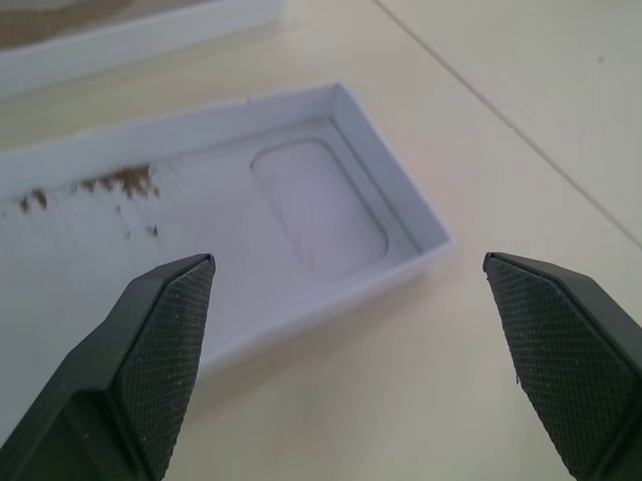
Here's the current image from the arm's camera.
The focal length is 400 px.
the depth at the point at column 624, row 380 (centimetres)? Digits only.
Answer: 5.9
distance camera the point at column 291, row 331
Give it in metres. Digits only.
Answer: 0.148
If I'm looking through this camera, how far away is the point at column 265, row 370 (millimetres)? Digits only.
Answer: 139
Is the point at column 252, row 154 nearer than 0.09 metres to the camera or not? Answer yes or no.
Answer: No.
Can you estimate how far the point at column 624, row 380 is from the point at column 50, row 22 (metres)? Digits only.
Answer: 0.282
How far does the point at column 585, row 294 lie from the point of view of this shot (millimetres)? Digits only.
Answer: 70
